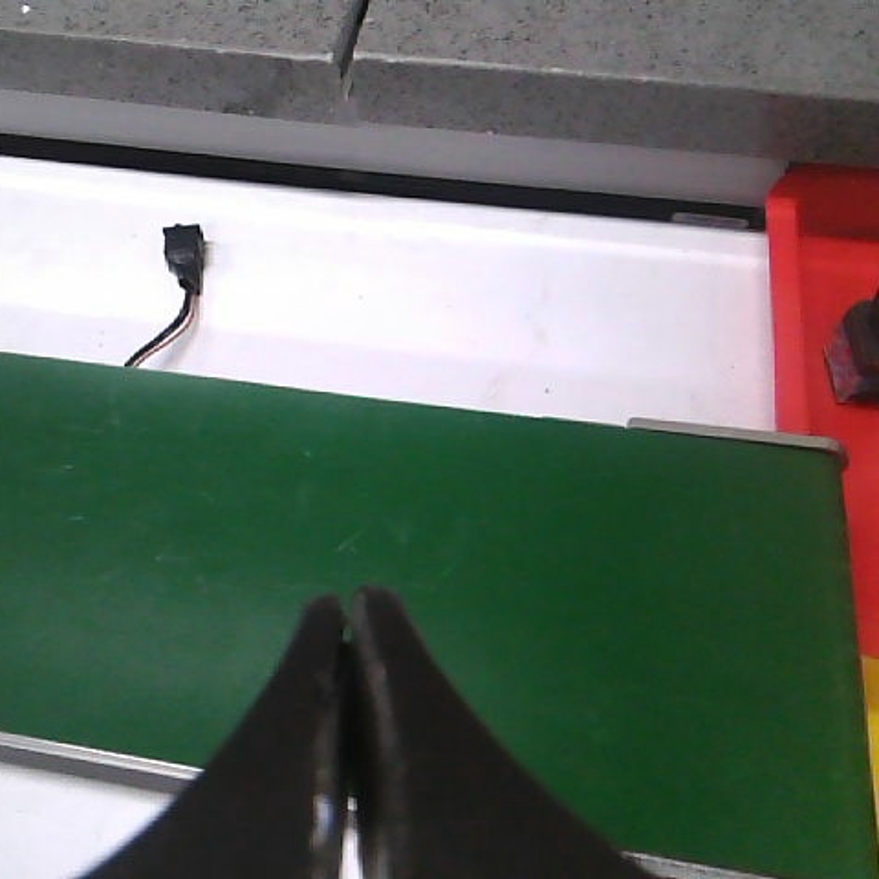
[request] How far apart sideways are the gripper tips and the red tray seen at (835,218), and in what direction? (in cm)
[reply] It's 23.9 cm right.
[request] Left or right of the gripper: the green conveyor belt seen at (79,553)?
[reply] Left, as far as I can tell.
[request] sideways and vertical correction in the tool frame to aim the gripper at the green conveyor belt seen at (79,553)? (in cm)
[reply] It's 10.3 cm left and 9.2 cm down in the gripper's frame.
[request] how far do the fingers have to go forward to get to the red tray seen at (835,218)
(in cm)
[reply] Estimated 36.6 cm.
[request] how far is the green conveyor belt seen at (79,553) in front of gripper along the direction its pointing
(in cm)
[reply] 19.5 cm ahead.
